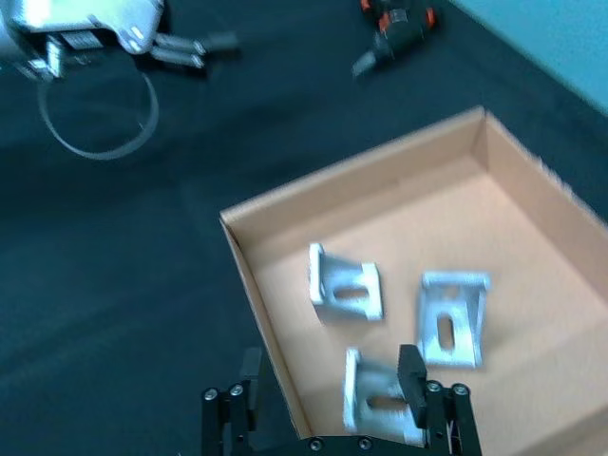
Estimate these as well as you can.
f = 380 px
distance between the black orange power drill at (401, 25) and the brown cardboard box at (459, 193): 18.4 cm
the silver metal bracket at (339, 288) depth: 24.6 cm
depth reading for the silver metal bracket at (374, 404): 21.0 cm
